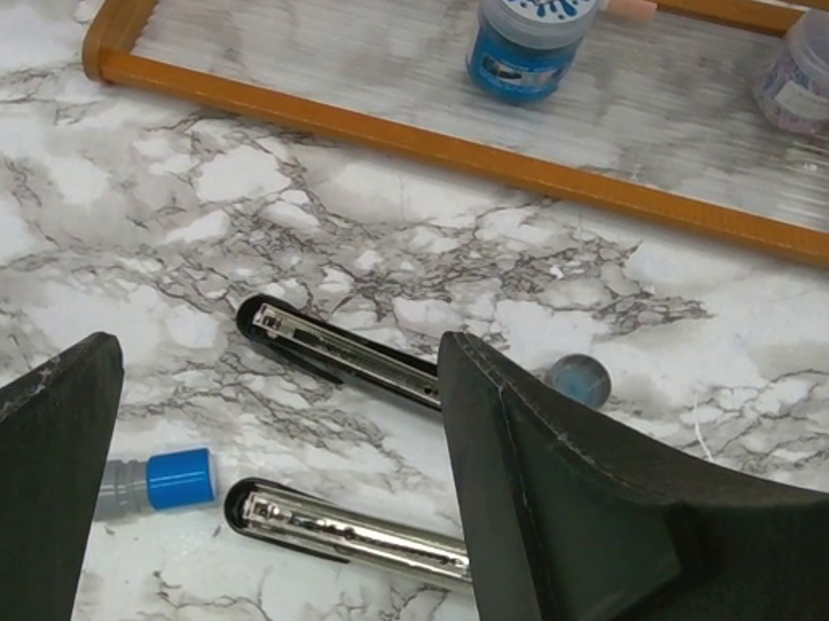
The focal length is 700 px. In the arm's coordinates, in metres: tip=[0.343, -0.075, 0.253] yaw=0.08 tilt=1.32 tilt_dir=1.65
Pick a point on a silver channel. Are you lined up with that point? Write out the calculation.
Silver channel: pixel (288, 517)
Where the gripper would land if lowered vertically: (294, 488)
Gap right in the picture ≈ -0.003 m
Gap up in the picture ≈ -0.014 m
Picture right, in the arm's axes = (cos(yaw), sin(yaw)) = (cos(0.08), sin(0.08)) = (0.997, 0.080)
Picture up, in the arm's axes = (-sin(yaw), cos(yaw)) = (-0.080, 0.997)
Move = gap right × picture right + gap up × picture up = -0.003 × (0.997, 0.080) + (-0.014) × (-0.080, 0.997) = (-0.002, -0.014) m
Goal = tip + move = (0.343, -0.075) + (-0.002, -0.014) = (0.341, -0.089) m
Length of the move = √((-0.002)² + (-0.014)²) = 0.014 m
Lined up (within 0.02 m)? 0.014 < 0.02, so yes
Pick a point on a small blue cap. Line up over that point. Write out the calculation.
Small blue cap: pixel (180, 472)
Where the gripper would land if lowered vertically: (294, 488)
Gap right in the picture ≈ -0.057 m
Gap up in the picture ≈ 0.008 m
Picture right, in the arm's axes = (cos(yaw), sin(yaw)) = (cos(0.08), sin(0.08)) = (0.997, 0.080)
Picture up, in the arm's axes = (-sin(yaw), cos(yaw)) = (-0.080, 0.997)
Move = gap right × picture right + gap up × picture up = -0.057 × (0.997, 0.080) + 0.008 × (-0.080, 0.997) = (-0.057, 0.003) m
Goal = tip + move = (0.343, -0.075) + (-0.057, 0.003) = (0.286, -0.072) m
Length of the move = √((-0.057)² + 0.003²) = 0.057 m
Already lined up (within 0.02 m)? 0.057 ≥ 0.02, so no
